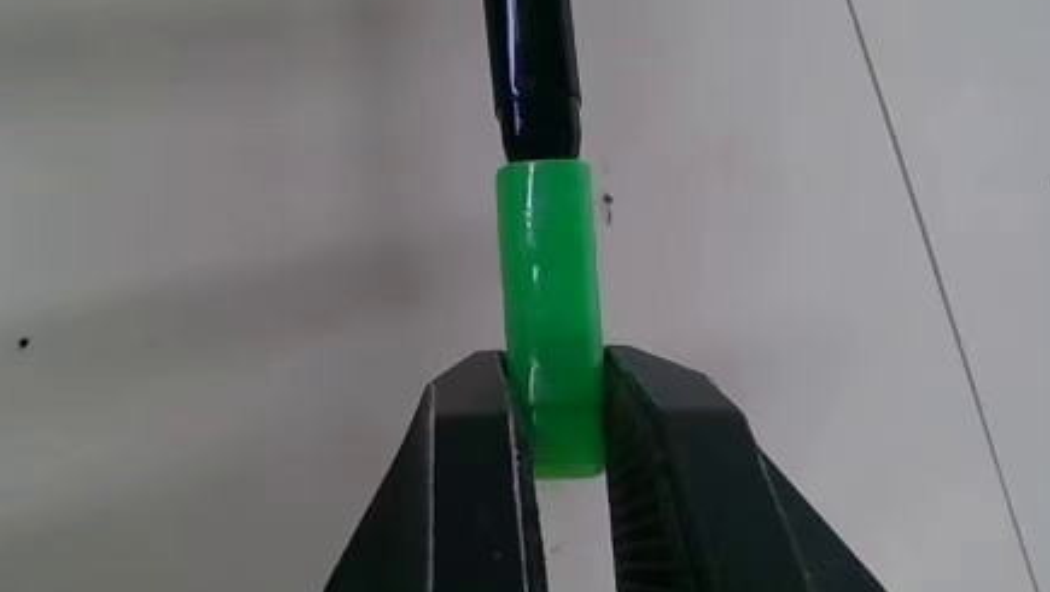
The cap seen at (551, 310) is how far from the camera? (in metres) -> roughly 0.097 m
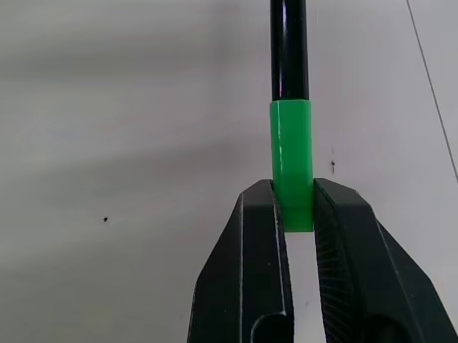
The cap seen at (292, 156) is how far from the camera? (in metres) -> roughly 0.097 m
